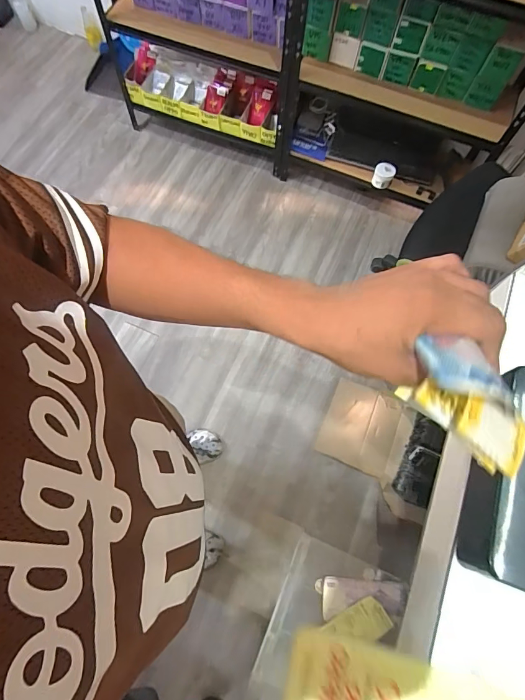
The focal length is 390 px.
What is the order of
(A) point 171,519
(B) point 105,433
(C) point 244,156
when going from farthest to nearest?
(C) point 244,156 → (A) point 171,519 → (B) point 105,433

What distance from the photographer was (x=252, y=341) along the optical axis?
1385 mm

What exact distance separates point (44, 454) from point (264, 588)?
4.080 feet

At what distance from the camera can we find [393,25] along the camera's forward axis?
3.828 feet

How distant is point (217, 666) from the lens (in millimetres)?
1117

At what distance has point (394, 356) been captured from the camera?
0.877 ft

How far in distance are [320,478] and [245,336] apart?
55.2 centimetres

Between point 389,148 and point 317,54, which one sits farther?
point 389,148

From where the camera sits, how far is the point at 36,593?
0.565 feet

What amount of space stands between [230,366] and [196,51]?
3.840 ft

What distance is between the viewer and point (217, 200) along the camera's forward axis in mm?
1738

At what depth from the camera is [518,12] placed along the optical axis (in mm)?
1087

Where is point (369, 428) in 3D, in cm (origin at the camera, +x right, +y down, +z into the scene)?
(37.4, 27.7, 137.7)

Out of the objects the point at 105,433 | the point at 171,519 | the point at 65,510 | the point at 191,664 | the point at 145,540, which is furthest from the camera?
the point at 191,664

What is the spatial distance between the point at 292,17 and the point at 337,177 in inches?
25.76

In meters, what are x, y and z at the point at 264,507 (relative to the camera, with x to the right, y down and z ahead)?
(0.005, 0.523, 1.297)

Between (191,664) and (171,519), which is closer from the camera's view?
(171,519)

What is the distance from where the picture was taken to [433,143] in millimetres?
1540

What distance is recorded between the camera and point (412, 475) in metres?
1.252

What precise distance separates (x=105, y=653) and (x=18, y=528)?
0.098 meters

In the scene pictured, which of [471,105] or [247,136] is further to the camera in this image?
[247,136]

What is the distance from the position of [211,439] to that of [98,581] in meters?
1.107

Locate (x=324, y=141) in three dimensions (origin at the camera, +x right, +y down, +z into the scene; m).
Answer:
(0.251, -0.849, 1.566)
